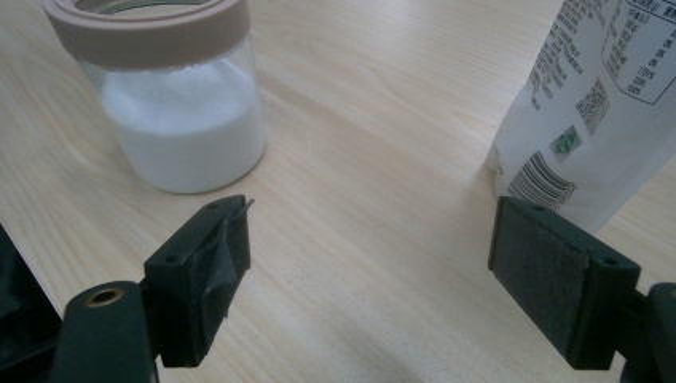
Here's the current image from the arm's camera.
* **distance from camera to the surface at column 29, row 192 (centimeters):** 19.5
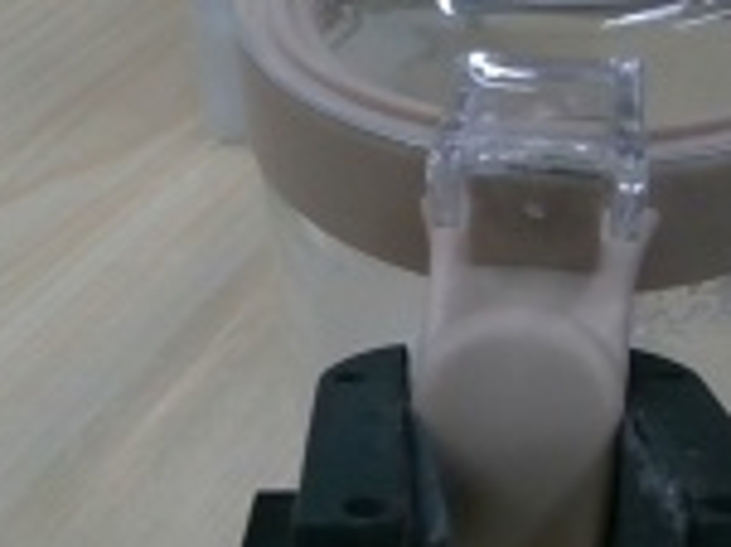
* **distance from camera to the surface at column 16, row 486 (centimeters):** 19.5
